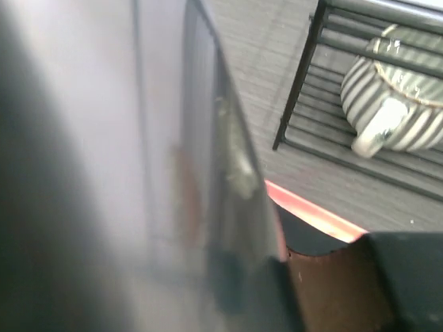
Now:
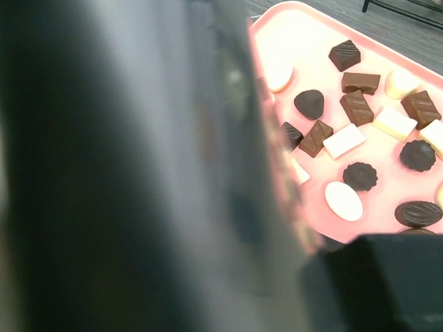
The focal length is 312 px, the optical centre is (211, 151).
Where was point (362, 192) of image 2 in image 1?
out of view
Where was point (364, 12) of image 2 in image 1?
[274, 150]
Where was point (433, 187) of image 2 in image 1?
out of view
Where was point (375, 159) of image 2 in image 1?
out of view
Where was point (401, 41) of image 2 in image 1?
[326, 188]
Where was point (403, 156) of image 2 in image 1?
out of view
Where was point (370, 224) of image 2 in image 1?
out of view
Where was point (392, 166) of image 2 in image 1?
out of view
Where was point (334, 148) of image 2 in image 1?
out of view
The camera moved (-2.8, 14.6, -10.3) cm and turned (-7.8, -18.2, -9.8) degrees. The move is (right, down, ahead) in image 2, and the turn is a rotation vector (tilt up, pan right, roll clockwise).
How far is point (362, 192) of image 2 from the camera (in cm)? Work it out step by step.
In image 1: out of view, so can't triangulate
Estimated depth ~ 29.8 cm
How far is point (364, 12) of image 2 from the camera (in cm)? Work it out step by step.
In image 1: (274, 150)
Lens distortion: small
Corrected for the turn = (274, 150) rotated by (7.8, 18.2, 9.8) degrees = (392, 126)
Shift in y = 126 - 12 = 114 px
Pixels from centre = 126 - 151 = -25 px
Depth = (focal length * move down - pixels from centre * move ahead) / shift = (312 * 14.6 - (-25) * (-10.3)) / 114 = (4555.2 - 257.5) / 114 = 4297.7 / 114 = 37.7 cm
